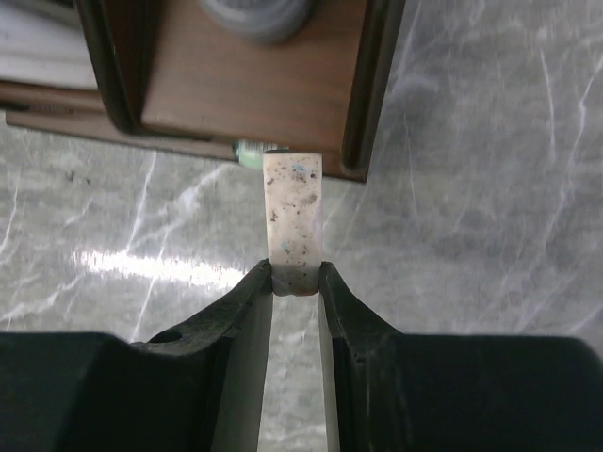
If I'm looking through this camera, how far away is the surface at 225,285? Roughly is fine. about 22 cm
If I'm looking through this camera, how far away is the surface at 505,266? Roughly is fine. about 21 cm
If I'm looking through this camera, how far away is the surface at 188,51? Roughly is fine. about 11 cm
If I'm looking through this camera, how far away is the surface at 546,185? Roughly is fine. about 20 cm
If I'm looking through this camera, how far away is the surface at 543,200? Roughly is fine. about 20 cm
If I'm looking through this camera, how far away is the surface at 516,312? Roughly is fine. about 21 cm
